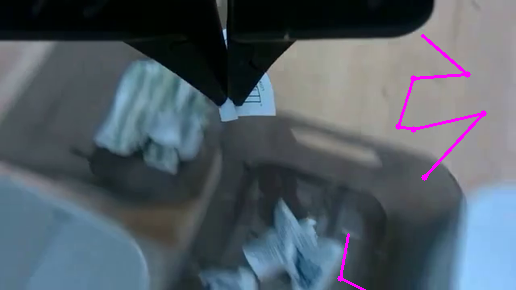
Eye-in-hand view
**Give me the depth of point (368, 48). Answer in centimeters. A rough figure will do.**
27 centimetres.

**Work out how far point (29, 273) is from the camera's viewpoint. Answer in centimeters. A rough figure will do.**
22 centimetres.

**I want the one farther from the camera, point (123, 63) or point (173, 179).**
Point (123, 63).

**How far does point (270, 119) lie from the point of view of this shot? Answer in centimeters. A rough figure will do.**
25 centimetres.

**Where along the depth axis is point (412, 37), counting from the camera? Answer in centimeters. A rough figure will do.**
27 centimetres.

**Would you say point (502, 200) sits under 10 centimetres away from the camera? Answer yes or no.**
No.

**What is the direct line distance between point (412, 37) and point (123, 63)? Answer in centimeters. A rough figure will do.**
31 centimetres.

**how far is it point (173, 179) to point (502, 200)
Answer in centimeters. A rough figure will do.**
23 centimetres.

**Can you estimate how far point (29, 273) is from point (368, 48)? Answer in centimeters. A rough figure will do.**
37 centimetres.

